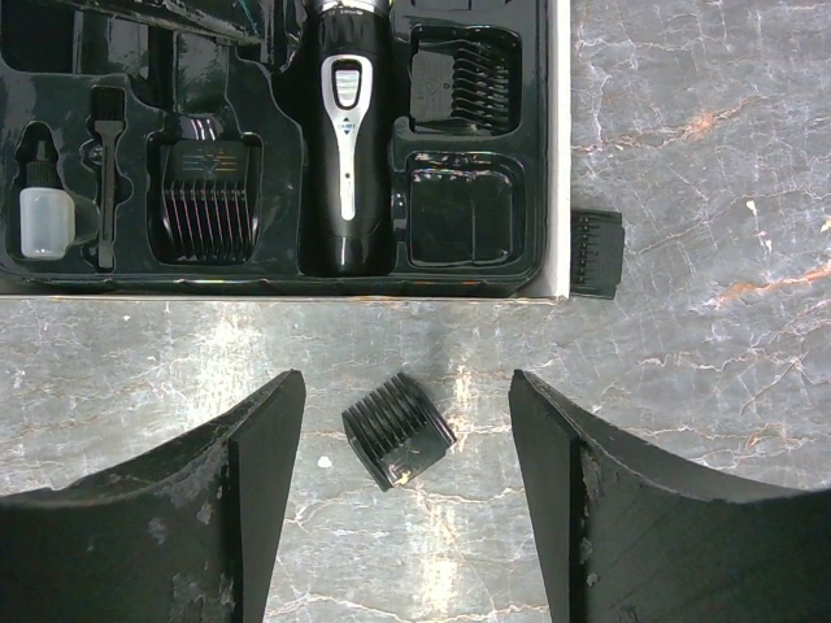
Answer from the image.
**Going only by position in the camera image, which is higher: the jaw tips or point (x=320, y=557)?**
the jaw tips

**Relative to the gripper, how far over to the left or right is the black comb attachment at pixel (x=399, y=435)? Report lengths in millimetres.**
left by 5 mm

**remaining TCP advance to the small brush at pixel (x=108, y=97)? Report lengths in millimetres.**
143 mm

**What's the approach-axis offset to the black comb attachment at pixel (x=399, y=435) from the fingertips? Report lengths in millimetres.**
47 mm

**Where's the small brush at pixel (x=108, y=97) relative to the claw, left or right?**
left

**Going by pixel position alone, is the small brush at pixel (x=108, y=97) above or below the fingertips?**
above

